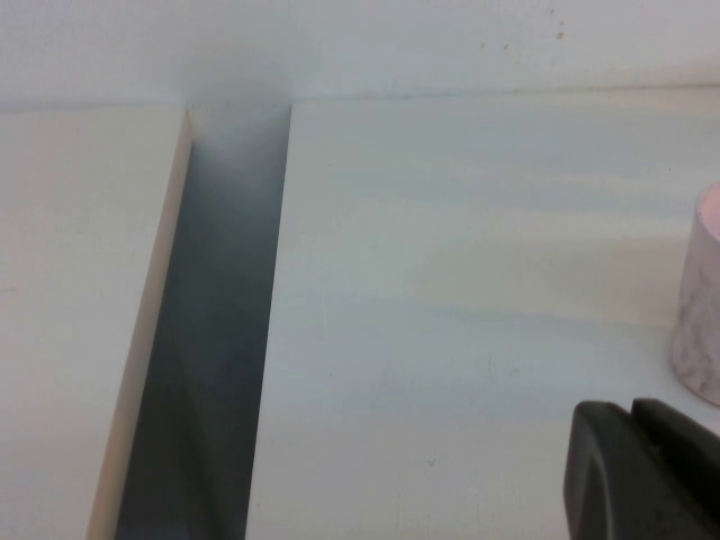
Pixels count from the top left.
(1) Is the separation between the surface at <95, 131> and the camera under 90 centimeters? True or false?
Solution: true
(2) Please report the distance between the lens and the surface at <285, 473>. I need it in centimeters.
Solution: 28.0 centimeters
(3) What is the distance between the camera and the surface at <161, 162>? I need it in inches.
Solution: 18.7 inches
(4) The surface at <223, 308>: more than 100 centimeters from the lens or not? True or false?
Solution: false
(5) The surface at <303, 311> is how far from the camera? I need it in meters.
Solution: 0.354 meters
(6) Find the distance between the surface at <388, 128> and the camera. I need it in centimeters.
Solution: 50.3 centimeters
